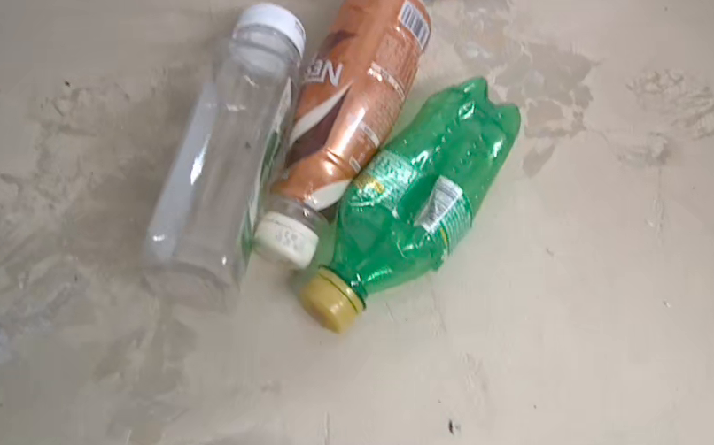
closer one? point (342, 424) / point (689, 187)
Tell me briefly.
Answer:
That would be point (342, 424).
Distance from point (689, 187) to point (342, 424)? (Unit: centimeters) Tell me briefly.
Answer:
It's about 28.1 centimetres.
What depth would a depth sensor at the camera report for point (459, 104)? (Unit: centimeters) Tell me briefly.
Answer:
Estimated at 33.8 centimetres.
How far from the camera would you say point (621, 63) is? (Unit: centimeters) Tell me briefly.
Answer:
Around 43.1 centimetres.
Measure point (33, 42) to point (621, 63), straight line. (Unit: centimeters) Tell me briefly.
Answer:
Roughly 39.5 centimetres in a straight line.
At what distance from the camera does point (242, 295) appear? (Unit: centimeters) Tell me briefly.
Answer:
I'd say 32.8 centimetres.
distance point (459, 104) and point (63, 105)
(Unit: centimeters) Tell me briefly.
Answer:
Just about 22.6 centimetres.
